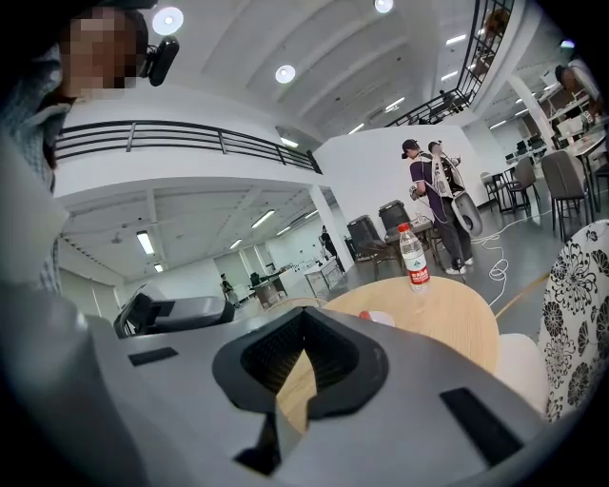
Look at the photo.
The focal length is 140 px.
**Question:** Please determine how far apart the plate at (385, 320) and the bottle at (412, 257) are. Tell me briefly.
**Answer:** 0.6 ft

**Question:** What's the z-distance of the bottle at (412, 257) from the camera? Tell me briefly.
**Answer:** Estimated at 1.1 ft.

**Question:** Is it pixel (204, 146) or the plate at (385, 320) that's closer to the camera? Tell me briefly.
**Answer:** It's the plate at (385, 320).

